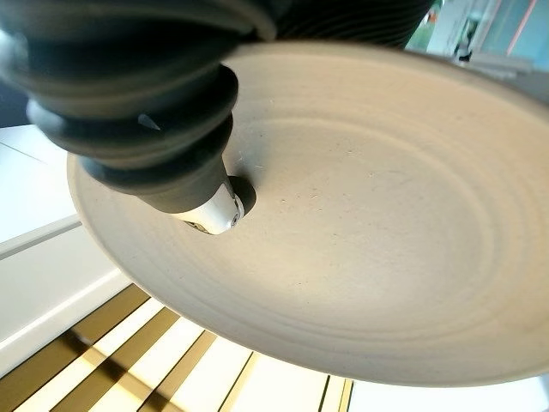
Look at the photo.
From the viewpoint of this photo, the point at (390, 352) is 6.9 in away.
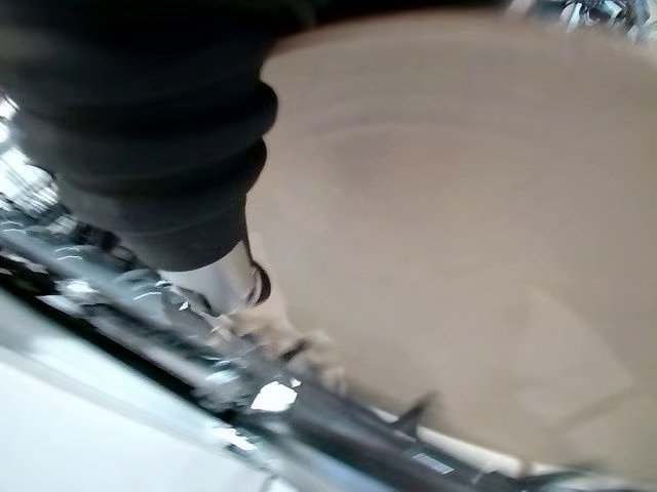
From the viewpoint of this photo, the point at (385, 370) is 6.9 in away.
